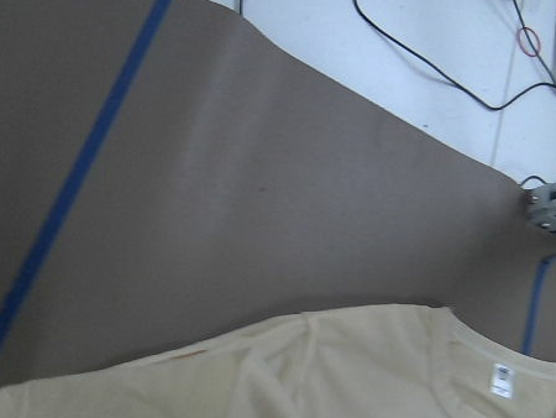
camera to point (213, 151) distance pls
A rough figure will do. Write numbers in words. forty-two centimetres
Give the depth of point (230, 130) relative to the camera. A rough figure will do. Write numbers in words. forty-three centimetres
Estimate how far from the lens point (289, 288) is. A rough figure will do. Write numbers in words. forty-one centimetres
How far away does point (417, 230) sit from the point where this was shot? A rough figure will do. Write numbers in words. forty-eight centimetres
Is distance camera to point (268, 365) smaller than 20 centimetres? (yes/no) no
Compute the depth of point (183, 147) in camera coordinates. A rough figure will do. Write numbers in words. forty-one centimetres
Depth estimate for point (24, 165), please. A rough figure will do. Write numbers in words. thirty-six centimetres
Using depth, how far is point (268, 365) from point (183, 147)? A rough figure will do. Write numbers in words. sixteen centimetres
